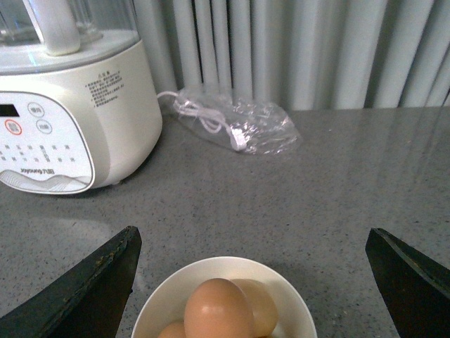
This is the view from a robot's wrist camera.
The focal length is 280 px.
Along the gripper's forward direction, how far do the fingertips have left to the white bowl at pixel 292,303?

1.8 inches

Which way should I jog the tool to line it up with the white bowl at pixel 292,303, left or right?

Right

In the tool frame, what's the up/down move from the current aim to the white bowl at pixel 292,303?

4.1 inches down

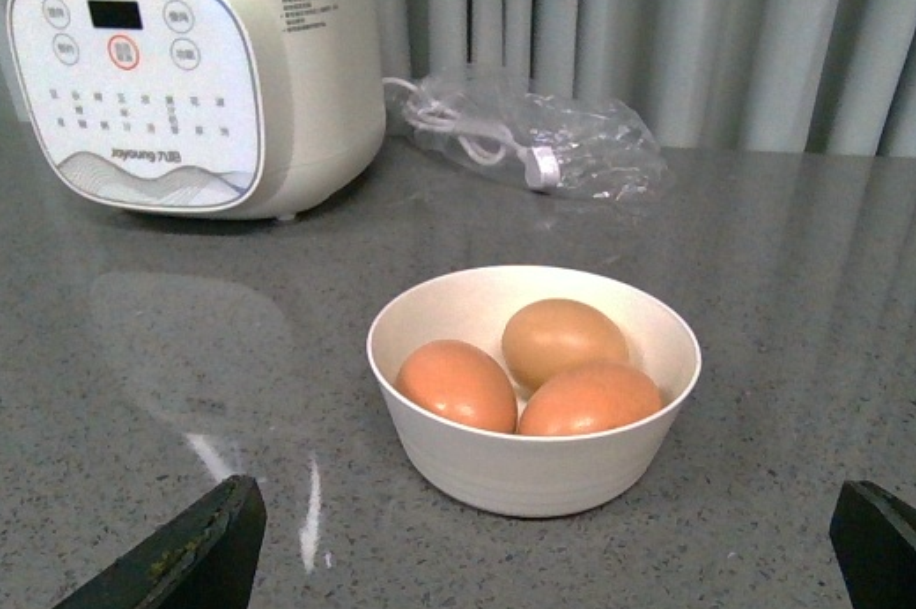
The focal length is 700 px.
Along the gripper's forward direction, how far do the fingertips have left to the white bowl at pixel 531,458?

3.5 inches

